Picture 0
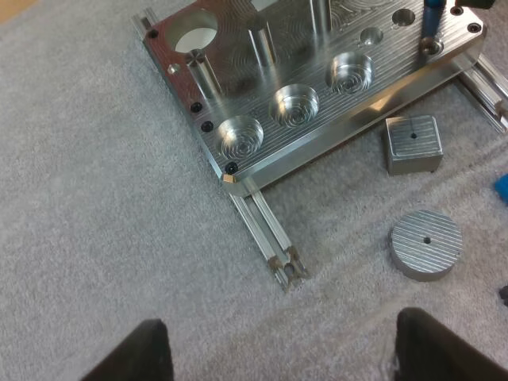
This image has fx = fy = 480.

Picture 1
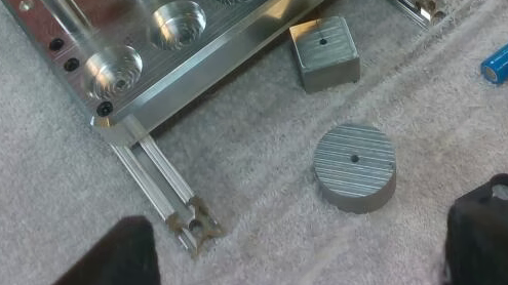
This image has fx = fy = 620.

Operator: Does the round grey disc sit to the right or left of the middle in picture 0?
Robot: Right.
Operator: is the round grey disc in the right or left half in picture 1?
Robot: Right.
